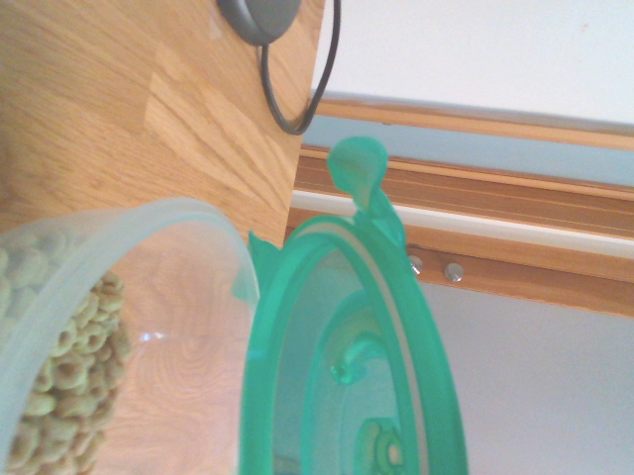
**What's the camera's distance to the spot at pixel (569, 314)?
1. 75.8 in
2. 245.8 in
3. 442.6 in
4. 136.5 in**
1

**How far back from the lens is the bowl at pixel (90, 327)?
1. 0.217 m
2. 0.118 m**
1

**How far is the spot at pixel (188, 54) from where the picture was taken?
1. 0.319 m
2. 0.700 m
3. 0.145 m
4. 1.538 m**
1

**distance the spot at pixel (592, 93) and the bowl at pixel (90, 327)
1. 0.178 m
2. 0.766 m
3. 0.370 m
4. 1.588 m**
2

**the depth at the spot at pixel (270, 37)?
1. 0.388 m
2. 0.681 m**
1

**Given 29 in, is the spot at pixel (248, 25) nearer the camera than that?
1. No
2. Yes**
2

